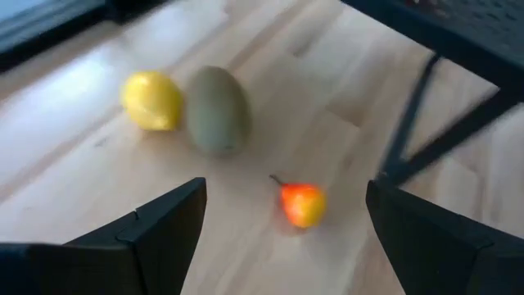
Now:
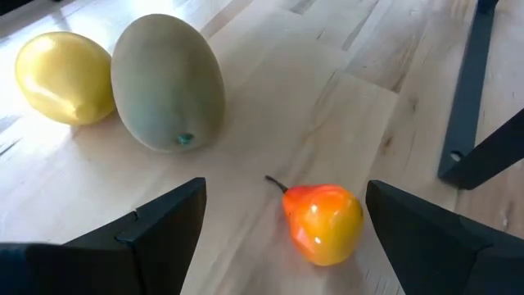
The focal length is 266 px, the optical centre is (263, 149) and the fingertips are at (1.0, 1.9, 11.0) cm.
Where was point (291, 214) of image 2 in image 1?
[285, 199]
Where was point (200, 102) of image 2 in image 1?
[240, 128]
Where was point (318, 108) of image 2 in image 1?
[307, 132]
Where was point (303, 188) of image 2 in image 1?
[292, 184]
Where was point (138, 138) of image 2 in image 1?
[201, 145]
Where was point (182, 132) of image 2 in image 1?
[228, 145]
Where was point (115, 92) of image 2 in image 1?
[190, 116]
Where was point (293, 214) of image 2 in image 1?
[286, 198]
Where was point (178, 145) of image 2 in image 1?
[222, 151]
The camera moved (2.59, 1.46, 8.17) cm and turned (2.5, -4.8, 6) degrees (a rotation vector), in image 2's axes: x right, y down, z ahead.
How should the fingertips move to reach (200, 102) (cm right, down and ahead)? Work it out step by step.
Match in image 1: (240, 128)
Lens distortion: small
With the camera's turn undone = (240, 128) rotated by (-2.5, 4.8, -6) degrees = (261, 141)
Parallax in x = 261 - 200 = 61 px
Pixels from centre = 261 - 263 = -2 px
Depth = (focal length × move right - pixels from centre × move ahead) / parallax = (266 × 2.59 - (-2) × 8.17) / 61 = (688.94 - (-16.34)) / 61 = 705.28 / 61 = 11.6 cm
Right of the camera = (x - centre x) × depth / focal length = (200 - 263) × 11.6 / 266 = -2.7 cm
Down from the camera = (y - centre y) × depth / focal length = (102 - 149) × 11.6 / 266 = -2.0 cm
Offset = (right, down, depth) - fingertips = (-2.7, -2.0, 11.6) - (1.0, 1.9, 11.0) = (-3.7, -3.9, 0.6) cm
If I closed now, would that point be between the fingertips? no
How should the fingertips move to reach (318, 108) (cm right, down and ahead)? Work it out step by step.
Match in image 1: (307, 132)
Lens distortion: small
With the camera's turn undone = (307, 132) rotated by (-2.5, 4.8, -6) degrees = (329, 138)
Parallax in y = 138 - 108 = 30 px
Pixels from centre = 138 - 149 = -11 px
Depth = (focal length × move down - pixels from centre × move ahead) / parallax = (266 × 1.46 - (-11) × 8.17) / 30 = (388.36 - (-89.87)) / 30 = 478.23 / 30 = 15.9 cm
Right of the camera = (x - centre x) × depth / focal length = (318 - 263) × 15.9 / 266 = 3.3 cm
Down from the camera = (y - centre y) × depth / focal length = (108 - 149) × 15.9 / 266 = -2.5 cm
Offset = (right, down, depth) - fingertips = (3.3, -2.5, 15.9) - (1.0, 1.9, 11.0) = (2.3, -4.4, 4.9) cm
If I closed now, would that point be between the fingertips? no
